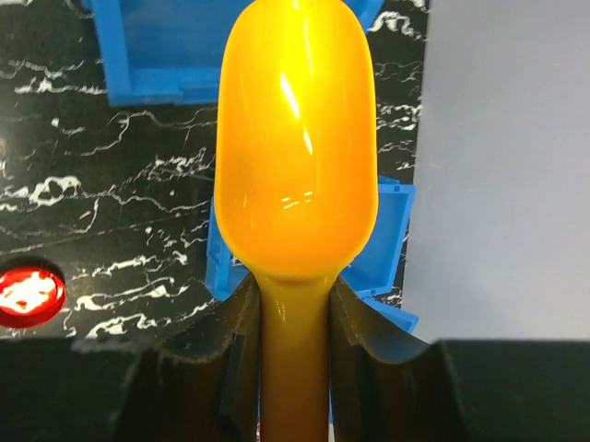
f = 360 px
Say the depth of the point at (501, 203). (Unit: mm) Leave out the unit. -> 515
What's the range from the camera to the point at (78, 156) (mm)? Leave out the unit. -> 343
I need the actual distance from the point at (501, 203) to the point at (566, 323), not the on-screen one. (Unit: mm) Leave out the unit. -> 181
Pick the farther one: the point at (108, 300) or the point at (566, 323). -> point at (566, 323)
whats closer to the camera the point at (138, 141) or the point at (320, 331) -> point at (320, 331)
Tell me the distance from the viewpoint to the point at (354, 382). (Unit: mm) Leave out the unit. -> 67
